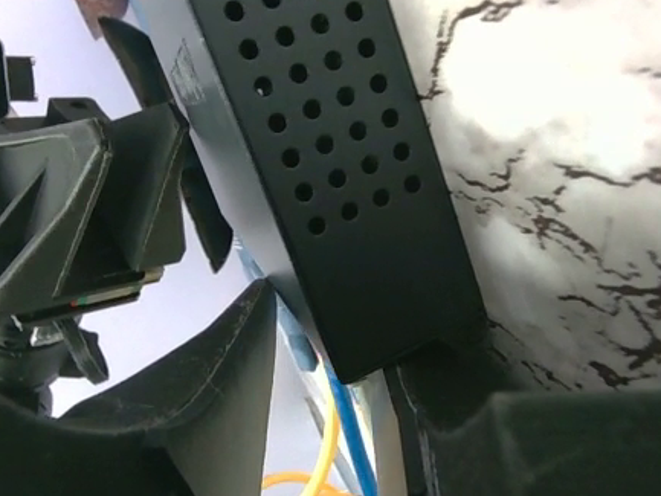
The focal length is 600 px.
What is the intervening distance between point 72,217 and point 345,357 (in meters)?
0.138

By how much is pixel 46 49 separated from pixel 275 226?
2.132 ft

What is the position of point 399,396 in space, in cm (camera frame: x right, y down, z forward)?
(0.9, 1.9, 8.0)

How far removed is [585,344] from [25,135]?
19.5cm

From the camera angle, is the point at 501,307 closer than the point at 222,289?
Yes

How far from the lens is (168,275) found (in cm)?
70.2

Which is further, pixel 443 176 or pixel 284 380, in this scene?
pixel 284 380

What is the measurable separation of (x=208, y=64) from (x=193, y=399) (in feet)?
0.142

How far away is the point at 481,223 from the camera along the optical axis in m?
0.082

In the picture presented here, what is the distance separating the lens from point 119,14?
545 millimetres

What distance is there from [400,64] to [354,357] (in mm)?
42

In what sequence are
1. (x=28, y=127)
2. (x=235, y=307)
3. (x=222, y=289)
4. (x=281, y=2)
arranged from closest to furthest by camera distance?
(x=281, y=2) → (x=235, y=307) → (x=28, y=127) → (x=222, y=289)

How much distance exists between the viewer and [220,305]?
725 mm

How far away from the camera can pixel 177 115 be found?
196mm

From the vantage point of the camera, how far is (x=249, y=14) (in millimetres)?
73

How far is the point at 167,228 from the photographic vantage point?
231mm

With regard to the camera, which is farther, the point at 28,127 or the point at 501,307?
the point at 28,127

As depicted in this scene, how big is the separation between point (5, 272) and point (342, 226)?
0.165 m

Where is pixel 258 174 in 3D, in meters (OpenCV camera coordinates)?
(-0.009, -0.010, 0.078)

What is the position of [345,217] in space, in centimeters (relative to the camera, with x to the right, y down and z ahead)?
(0.2, -0.4, 8.4)

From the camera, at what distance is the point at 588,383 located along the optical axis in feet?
0.238

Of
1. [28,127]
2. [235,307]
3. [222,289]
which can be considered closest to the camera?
[235,307]

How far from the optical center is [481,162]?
0.244 feet
